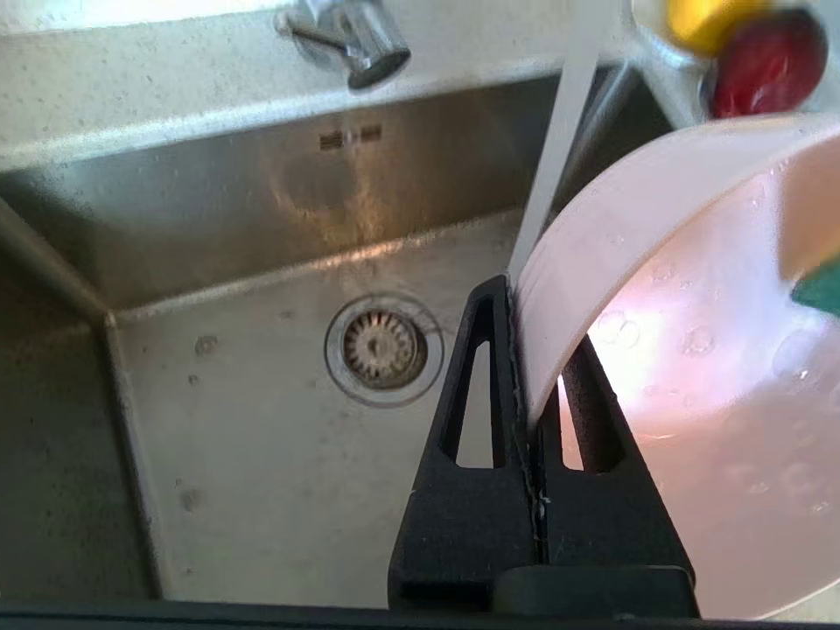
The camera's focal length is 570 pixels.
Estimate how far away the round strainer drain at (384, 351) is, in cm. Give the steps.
Physical size ≈ 11.9 cm
Edge pixels: (384, 294), (384, 406)
Size in the image = 406 - 294 = 112 px
Distance from the camera = focal length × physical size / size in the image = 570 × 11.9 / 112 = 60.6 cm
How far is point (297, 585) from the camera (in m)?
0.479
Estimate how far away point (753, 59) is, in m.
0.440
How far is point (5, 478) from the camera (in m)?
0.316
